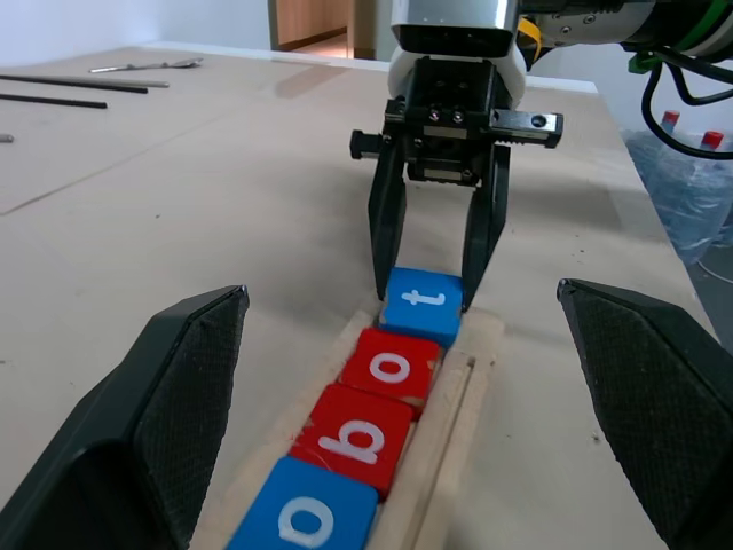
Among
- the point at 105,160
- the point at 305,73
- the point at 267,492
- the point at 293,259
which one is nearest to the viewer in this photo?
the point at 267,492

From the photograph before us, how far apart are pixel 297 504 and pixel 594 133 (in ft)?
1.57

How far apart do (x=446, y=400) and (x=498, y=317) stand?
6.1 centimetres

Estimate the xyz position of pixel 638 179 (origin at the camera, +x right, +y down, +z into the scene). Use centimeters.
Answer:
(21.9, -7.7, 36.3)

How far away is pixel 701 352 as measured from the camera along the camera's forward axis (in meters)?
0.06

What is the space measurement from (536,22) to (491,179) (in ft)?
0.33

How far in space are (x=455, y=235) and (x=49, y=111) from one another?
42.3 cm

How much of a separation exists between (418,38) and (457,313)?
0.10 m

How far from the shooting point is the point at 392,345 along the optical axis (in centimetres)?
17.2

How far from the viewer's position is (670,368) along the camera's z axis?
0.07 metres

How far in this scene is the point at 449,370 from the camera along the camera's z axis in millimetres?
170

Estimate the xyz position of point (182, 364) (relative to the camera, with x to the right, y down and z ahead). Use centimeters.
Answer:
(-2.9, 1.4, 6.9)

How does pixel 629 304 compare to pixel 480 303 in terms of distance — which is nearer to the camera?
pixel 629 304

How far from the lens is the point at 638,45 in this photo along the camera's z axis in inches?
10.35

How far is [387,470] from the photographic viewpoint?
0.13m

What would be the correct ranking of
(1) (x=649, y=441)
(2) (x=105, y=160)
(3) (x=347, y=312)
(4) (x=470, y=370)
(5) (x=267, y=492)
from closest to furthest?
(1) (x=649, y=441), (5) (x=267, y=492), (4) (x=470, y=370), (3) (x=347, y=312), (2) (x=105, y=160)

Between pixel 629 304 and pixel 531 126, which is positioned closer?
pixel 629 304

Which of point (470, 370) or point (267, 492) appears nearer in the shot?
point (267, 492)

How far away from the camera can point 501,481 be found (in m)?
0.14

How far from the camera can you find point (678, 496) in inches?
2.49

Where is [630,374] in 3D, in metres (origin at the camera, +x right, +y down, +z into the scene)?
(0.044, 0.017, 0.074)

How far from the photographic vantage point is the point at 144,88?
50.6cm

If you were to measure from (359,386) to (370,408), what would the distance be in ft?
0.04
